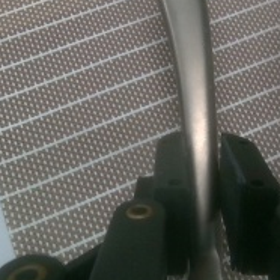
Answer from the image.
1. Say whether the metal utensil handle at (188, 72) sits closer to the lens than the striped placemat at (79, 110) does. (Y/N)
Y.
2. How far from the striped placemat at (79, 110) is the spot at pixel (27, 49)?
It comes to 1.4 in.
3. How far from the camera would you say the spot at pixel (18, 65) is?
Estimated at 5.4 in.
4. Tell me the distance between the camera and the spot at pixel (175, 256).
That's 3.1 in.
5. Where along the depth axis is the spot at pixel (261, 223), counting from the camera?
Somewhere near 3.0 in.
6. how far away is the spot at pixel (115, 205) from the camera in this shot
I'd estimate 4.7 in.
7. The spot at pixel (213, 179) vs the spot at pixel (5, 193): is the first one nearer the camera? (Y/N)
Y.
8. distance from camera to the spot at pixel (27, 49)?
I'd estimate 5.5 in.
